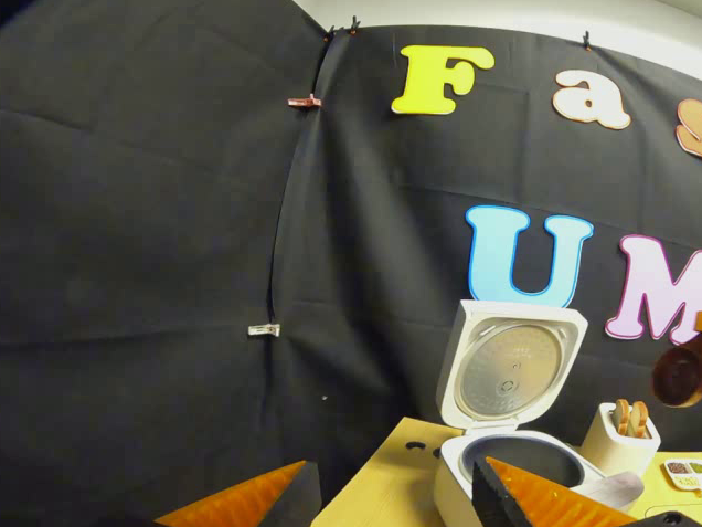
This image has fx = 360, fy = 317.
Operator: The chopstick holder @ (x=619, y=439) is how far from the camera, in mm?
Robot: approximately 428 mm
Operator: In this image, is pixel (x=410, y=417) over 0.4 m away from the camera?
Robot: yes
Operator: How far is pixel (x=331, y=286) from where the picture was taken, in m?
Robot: approximately 0.966 m
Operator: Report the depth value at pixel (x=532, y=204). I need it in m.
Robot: approximately 0.793 m
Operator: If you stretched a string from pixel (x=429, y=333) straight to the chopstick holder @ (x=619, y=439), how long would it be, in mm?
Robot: approximately 545 mm
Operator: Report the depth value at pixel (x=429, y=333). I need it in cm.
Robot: approximately 86.6 cm
